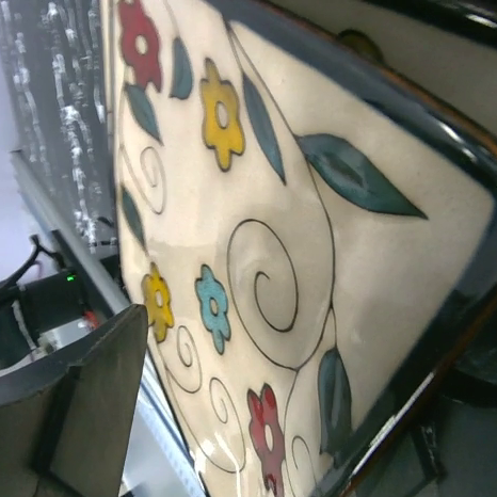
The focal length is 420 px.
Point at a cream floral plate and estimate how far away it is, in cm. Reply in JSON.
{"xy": [322, 223], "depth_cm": 11.0}
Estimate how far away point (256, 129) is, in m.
0.126
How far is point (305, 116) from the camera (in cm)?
10.5
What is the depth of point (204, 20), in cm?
13.7
